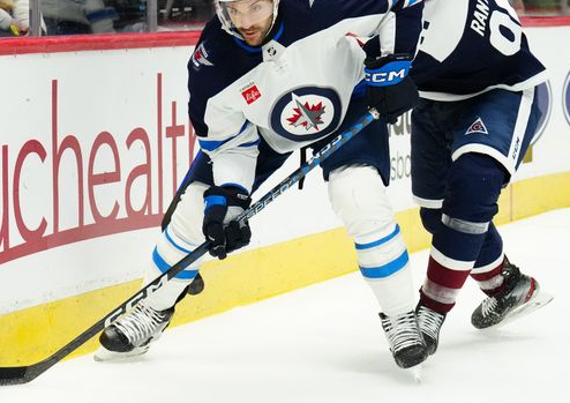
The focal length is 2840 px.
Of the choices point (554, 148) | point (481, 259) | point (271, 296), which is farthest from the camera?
point (554, 148)

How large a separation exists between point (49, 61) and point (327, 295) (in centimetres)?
222

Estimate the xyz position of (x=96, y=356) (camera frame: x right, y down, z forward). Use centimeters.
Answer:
(-50, 41, 748)

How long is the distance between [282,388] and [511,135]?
104 cm

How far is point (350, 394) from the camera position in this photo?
6825 millimetres

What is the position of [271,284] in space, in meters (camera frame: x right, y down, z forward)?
(-0.04, 0.27, 9.41)

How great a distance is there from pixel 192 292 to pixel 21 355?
0.54 m

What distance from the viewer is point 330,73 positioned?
7.01 metres

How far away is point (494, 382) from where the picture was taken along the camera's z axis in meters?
7.03

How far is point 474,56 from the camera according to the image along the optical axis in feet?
24.7

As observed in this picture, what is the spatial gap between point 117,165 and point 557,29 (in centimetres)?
541

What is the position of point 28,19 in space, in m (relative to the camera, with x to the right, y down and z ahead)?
(-0.73, -0.52, 8.09)

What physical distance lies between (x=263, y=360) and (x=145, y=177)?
0.97 metres

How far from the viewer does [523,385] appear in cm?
698

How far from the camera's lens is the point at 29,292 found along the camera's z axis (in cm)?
733

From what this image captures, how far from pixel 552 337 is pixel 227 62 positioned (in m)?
1.74

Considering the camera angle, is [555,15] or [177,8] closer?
[177,8]

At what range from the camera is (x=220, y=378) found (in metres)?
7.19

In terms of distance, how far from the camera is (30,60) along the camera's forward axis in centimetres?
735

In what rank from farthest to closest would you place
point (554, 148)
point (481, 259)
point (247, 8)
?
1. point (554, 148)
2. point (481, 259)
3. point (247, 8)

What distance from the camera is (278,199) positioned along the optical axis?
9486 mm

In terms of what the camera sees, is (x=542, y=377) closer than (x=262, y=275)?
Yes

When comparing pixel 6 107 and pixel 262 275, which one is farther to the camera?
pixel 262 275
